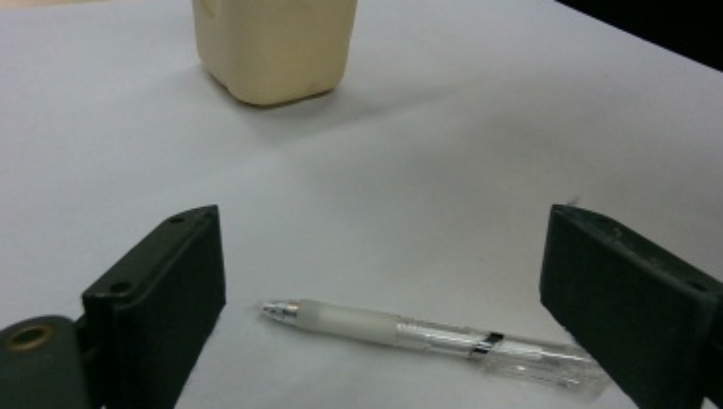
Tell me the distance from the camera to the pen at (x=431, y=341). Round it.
0.17 meters.
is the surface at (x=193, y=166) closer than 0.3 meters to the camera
Yes.
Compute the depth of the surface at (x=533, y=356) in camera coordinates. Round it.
0.17 meters.
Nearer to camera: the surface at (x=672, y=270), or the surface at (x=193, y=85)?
The surface at (x=672, y=270).
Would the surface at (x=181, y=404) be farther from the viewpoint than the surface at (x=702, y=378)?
Yes.
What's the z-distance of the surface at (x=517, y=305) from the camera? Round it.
0.19 meters.
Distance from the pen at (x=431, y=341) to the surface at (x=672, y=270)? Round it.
0.11 meters.
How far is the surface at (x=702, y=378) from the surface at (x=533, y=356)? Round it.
0.11 meters.
